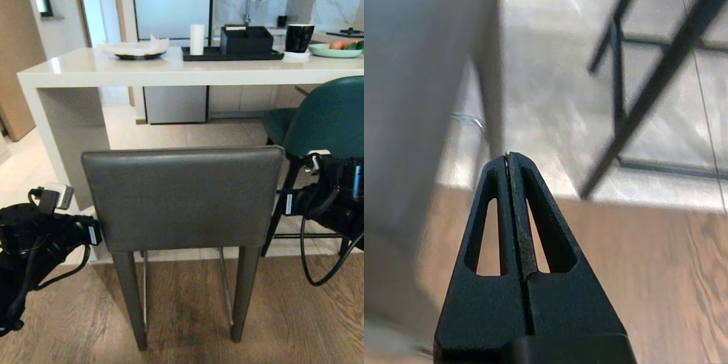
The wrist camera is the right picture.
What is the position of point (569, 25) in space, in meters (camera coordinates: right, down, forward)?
(0.067, -0.472, 1.112)

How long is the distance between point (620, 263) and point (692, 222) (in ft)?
0.618

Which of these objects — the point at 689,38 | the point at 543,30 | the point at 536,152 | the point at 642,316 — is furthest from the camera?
the point at 543,30

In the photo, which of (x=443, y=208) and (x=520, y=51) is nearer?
(x=443, y=208)

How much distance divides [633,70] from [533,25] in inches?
12.86

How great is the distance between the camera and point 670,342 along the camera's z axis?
73.9cm

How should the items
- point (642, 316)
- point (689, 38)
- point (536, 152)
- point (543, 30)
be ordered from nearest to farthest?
point (689, 38) < point (642, 316) < point (536, 152) < point (543, 30)

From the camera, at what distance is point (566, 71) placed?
40.36 inches

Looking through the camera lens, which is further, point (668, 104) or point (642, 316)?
point (668, 104)

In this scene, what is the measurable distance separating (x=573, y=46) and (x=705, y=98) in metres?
0.376

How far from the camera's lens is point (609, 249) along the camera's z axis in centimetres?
80.8

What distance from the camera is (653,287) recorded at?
0.782m

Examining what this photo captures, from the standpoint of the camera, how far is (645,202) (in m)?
0.866

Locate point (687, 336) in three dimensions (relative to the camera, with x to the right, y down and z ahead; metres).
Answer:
(0.263, 0.293, 0.747)

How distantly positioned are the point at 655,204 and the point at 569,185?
192 millimetres

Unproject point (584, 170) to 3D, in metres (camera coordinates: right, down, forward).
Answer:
(0.086, -0.029, 0.889)

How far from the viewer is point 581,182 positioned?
2.867 feet

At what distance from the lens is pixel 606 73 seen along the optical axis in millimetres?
1037

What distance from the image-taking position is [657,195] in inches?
34.57

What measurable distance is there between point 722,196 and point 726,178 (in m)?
0.141

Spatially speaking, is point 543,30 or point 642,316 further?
point 543,30

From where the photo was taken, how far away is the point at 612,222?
836mm

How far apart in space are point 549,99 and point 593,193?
11.70 inches
